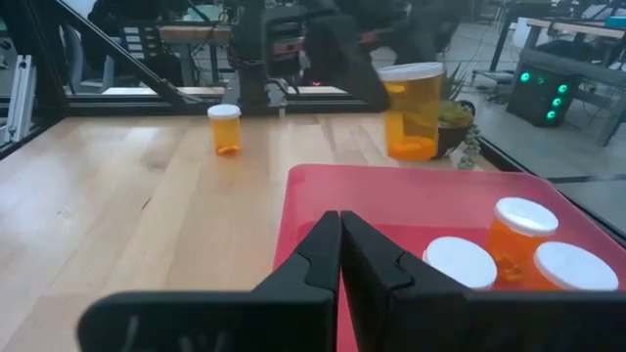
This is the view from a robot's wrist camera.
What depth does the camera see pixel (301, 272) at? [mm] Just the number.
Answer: 64
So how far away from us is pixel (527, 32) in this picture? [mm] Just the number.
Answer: 3339
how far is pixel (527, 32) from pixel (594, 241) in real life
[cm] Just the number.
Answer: 405.8
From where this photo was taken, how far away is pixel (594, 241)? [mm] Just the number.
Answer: 246
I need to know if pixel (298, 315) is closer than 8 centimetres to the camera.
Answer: Yes.
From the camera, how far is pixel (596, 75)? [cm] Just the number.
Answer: 276.5
